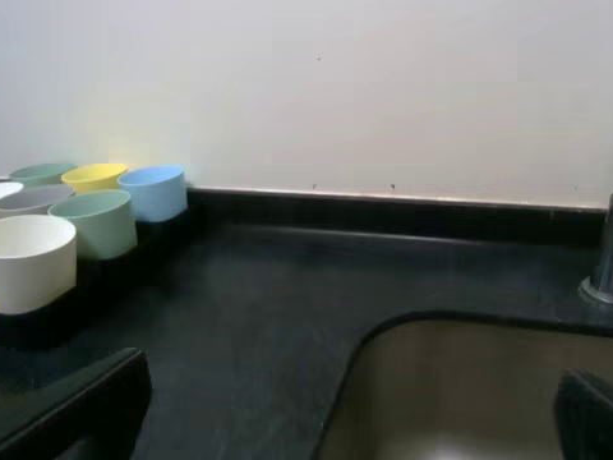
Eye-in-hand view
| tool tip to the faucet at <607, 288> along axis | 0.230 m |
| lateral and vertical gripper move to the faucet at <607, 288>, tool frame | right 0.220 m / down 0.141 m |
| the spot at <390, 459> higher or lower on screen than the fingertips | lower |
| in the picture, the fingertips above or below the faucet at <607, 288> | below |
